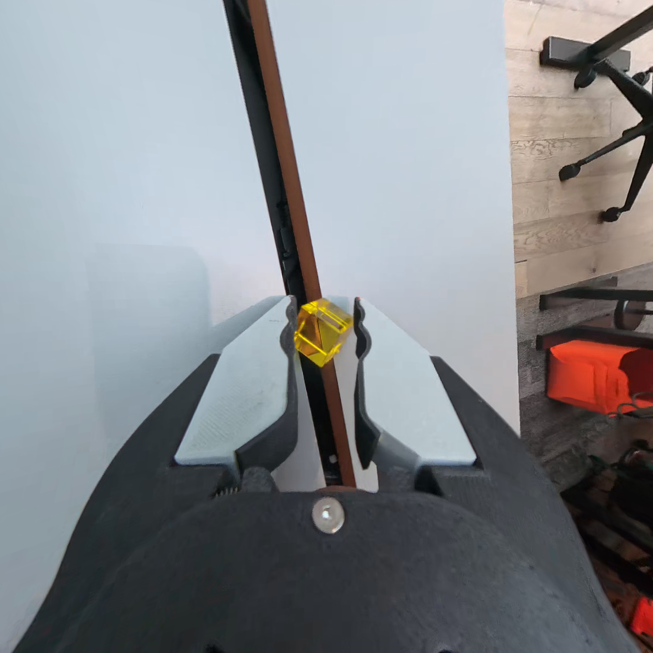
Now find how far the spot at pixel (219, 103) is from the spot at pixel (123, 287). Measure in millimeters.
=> 96 millimeters.
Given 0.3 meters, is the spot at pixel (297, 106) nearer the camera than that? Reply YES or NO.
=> YES.
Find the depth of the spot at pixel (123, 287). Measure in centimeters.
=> 12.4 centimeters.
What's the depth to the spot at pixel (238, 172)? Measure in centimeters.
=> 13.4 centimeters.
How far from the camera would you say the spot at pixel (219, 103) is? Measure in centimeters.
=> 12.8 centimeters.
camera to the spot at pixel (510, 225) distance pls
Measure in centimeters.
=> 20.3 centimeters.
